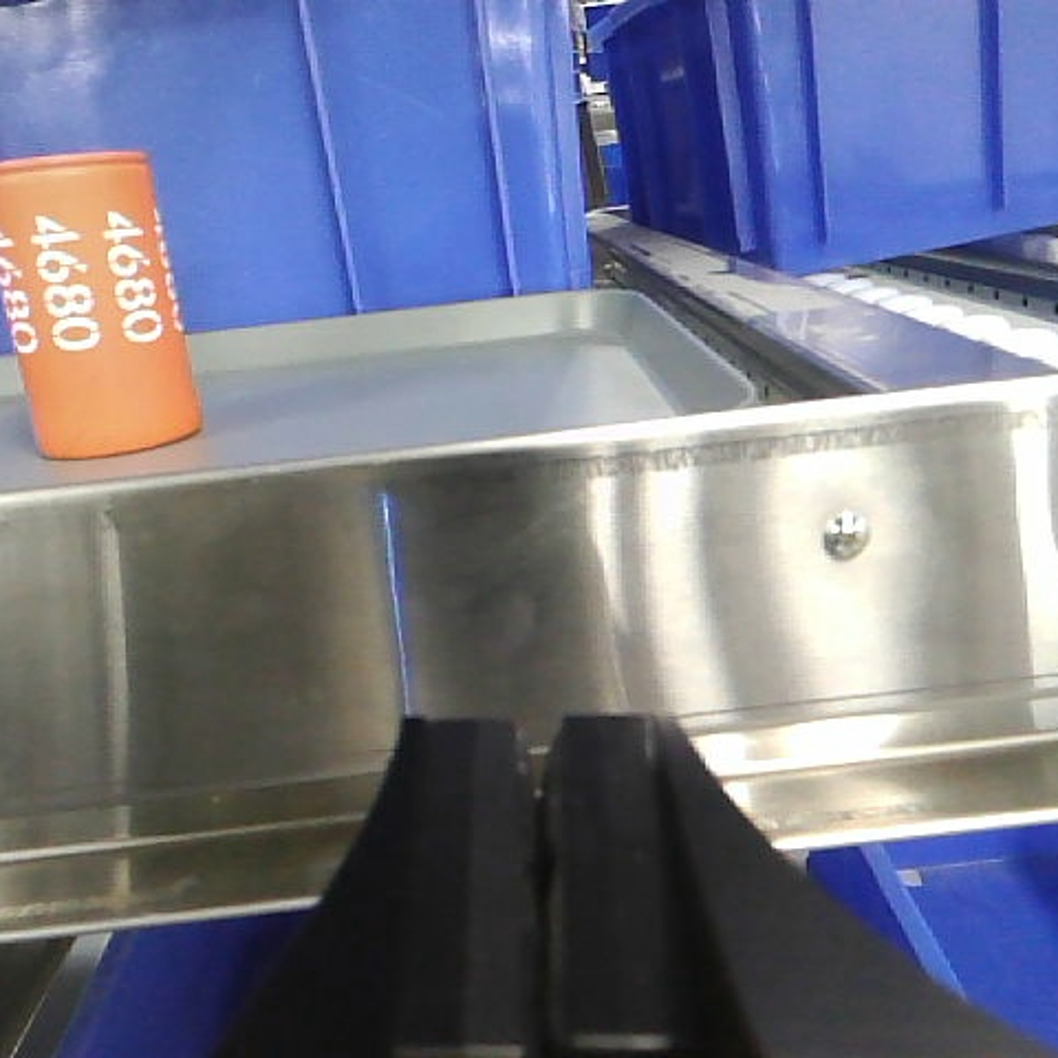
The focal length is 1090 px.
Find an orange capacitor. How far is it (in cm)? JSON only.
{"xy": [89, 303], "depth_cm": 29.7}
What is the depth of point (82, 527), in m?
0.206
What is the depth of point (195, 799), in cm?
22.0
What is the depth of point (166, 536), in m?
0.206
